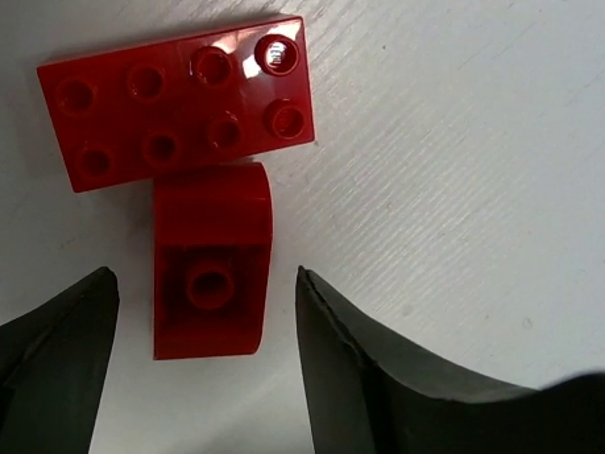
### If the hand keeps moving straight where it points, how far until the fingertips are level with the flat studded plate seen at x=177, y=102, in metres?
That'd be 0.019 m.

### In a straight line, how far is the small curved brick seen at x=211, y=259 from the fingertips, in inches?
About 0.4 in from the small curved brick seen at x=211, y=259.

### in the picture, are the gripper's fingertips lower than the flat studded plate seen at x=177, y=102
Yes.

